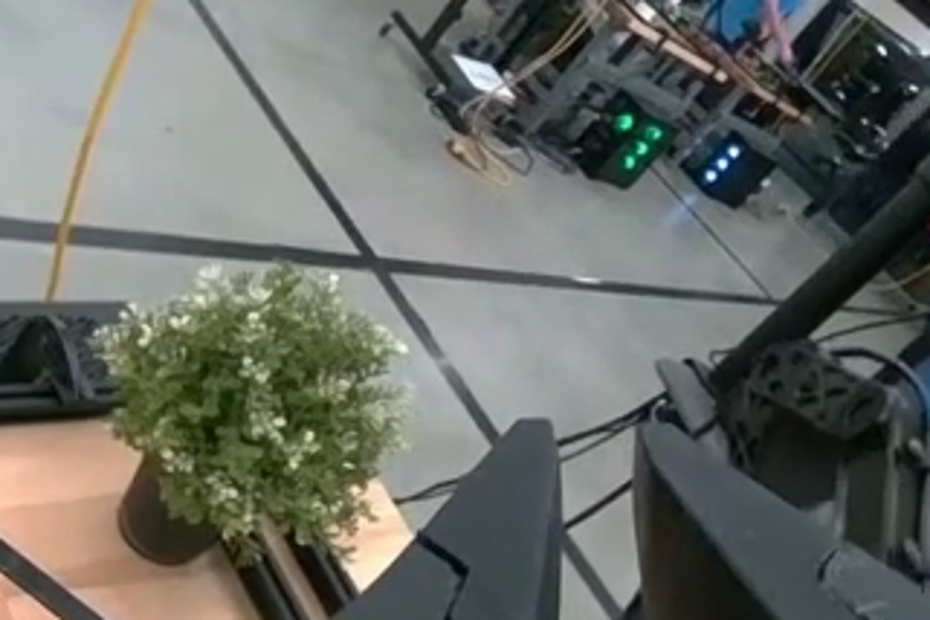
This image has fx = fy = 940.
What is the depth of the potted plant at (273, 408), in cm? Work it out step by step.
Actual size ≈ 17.2 cm
Endpoints: (114, 427), (405, 394)
Size in the image = sqrt((405 - 114)^2 + (427 - 394)^2) = 293 px
Depth = focal length * actual size / size in the image = 940 * 17.2 / 293 = 55.2 cm
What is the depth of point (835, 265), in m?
1.029
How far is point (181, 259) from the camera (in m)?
2.366
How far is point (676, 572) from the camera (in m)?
0.087
